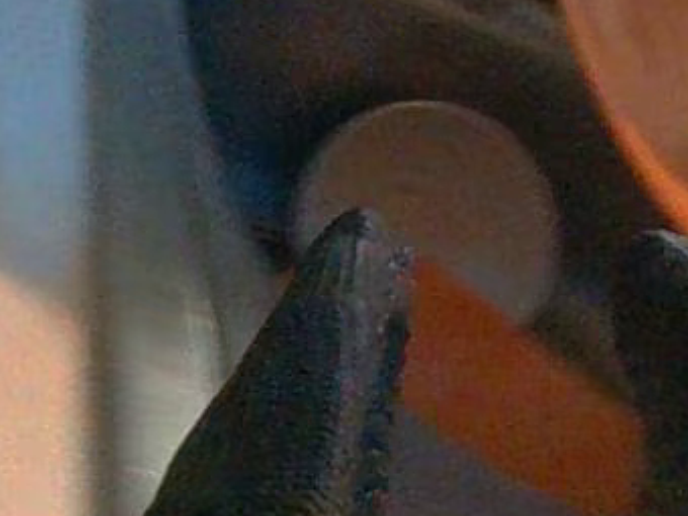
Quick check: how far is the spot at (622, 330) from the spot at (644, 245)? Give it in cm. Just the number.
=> 1.0
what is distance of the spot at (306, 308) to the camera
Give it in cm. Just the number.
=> 7.8
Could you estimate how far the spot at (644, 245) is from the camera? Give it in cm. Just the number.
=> 9.1
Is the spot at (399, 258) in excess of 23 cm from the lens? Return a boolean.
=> False
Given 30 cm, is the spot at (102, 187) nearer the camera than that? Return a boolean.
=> True
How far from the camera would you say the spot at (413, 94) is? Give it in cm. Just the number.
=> 55.0
